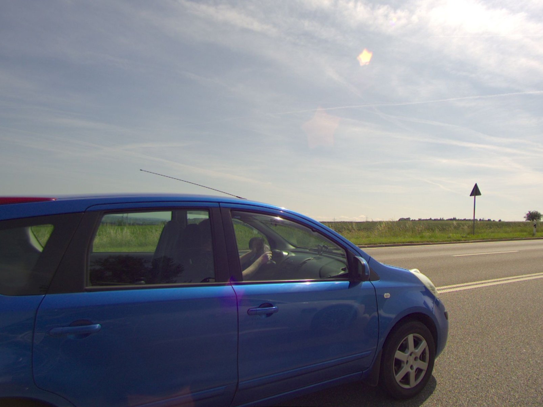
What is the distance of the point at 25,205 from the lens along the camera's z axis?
194 centimetres

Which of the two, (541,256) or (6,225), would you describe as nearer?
(6,225)

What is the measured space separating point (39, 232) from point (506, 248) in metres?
15.3

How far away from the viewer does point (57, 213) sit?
208cm

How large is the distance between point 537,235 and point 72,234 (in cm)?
2537

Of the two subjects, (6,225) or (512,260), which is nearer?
(6,225)

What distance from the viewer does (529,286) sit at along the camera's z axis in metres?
6.26

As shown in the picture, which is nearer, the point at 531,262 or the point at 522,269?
the point at 522,269

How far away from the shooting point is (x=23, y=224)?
1.66m

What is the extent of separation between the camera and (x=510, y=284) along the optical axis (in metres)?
6.47

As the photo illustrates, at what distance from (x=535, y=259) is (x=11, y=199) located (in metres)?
12.7

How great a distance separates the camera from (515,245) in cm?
1437

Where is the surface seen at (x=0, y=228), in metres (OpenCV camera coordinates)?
(-1.24, 0.11, 1.61)

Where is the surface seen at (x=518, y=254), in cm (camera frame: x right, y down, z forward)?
(856, 169, 1107)

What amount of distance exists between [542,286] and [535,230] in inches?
755

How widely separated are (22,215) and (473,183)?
22.0 m

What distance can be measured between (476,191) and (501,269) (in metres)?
12.7

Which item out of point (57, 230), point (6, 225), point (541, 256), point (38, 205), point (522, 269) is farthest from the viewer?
point (541, 256)

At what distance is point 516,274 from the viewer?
741 cm

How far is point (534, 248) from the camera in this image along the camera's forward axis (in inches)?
504

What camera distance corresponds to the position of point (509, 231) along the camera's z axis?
65.5ft

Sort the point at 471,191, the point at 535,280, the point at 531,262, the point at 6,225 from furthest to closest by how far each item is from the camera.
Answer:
the point at 471,191
the point at 531,262
the point at 535,280
the point at 6,225

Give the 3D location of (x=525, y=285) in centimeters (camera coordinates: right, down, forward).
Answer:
(509, 157, 638)
